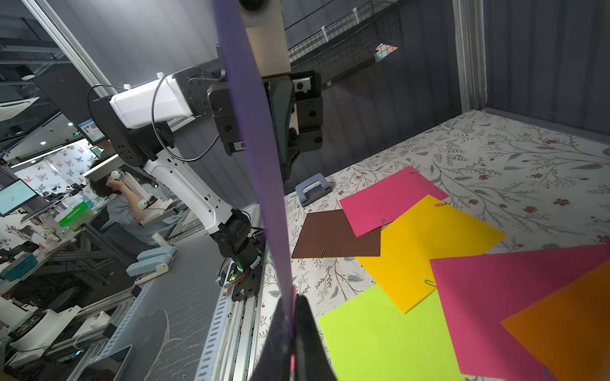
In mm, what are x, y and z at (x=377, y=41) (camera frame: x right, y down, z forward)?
(225, -373, 583)

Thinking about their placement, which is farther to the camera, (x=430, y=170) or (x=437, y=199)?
(x=430, y=170)

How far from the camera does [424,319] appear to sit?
0.999 ft

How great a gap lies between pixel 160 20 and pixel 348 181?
2.227ft

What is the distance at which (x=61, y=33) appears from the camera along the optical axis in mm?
576

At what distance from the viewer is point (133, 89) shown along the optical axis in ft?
1.147

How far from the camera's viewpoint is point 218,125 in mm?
194

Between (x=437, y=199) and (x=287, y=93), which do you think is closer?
(x=287, y=93)

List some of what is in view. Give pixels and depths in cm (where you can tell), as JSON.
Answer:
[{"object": "purple sheet", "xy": [260, 171]}, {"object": "table", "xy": [495, 148], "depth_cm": 48.6}]

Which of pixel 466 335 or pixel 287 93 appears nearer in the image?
pixel 287 93

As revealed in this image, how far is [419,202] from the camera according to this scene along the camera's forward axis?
1.541ft

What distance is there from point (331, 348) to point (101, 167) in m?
1.002

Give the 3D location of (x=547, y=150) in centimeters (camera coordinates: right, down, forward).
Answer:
(49.7, -6.8, 42.1)

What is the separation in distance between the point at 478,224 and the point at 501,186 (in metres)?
0.103

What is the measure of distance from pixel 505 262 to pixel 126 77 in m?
0.978

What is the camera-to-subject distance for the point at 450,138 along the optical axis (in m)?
0.587

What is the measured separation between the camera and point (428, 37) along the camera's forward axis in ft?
2.002

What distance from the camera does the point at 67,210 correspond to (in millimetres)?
2645
